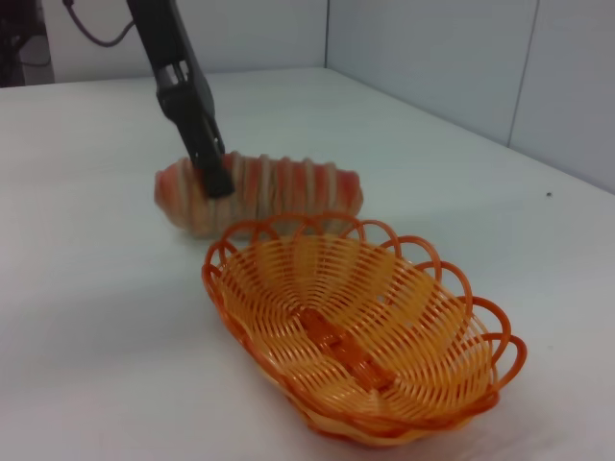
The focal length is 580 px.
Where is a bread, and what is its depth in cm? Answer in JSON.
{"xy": [288, 187], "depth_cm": 38.5}
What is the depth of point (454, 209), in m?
0.471
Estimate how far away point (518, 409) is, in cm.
27.6
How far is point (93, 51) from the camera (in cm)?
77.9
